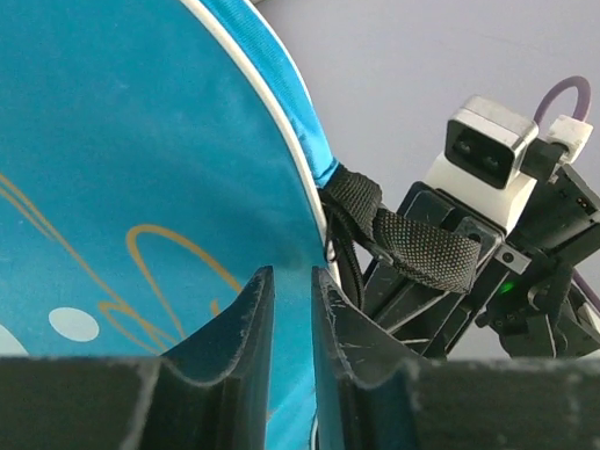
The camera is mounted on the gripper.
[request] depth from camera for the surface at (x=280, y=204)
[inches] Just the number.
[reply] 5.5
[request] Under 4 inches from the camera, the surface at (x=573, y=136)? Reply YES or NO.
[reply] NO
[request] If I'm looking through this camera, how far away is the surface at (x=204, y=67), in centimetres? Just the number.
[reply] 11.2
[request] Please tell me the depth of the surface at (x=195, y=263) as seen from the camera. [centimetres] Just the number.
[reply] 15.6
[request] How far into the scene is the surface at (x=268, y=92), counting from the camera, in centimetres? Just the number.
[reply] 11.6
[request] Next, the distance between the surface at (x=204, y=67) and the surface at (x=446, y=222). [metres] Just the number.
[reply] 0.192
